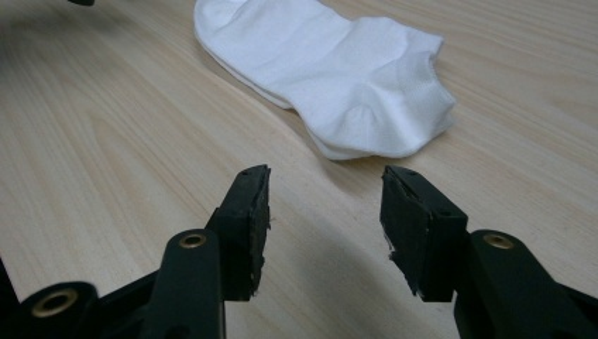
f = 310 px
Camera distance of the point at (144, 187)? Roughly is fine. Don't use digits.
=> one hundred fifty-two millimetres
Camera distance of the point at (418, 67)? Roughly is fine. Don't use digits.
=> one hundred fifty-four millimetres
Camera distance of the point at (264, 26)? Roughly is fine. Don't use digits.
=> one hundred ninety-nine millimetres
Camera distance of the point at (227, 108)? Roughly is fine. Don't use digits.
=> one hundred seventy-six millimetres
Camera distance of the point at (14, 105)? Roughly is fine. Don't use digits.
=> one hundred ninety-three millimetres
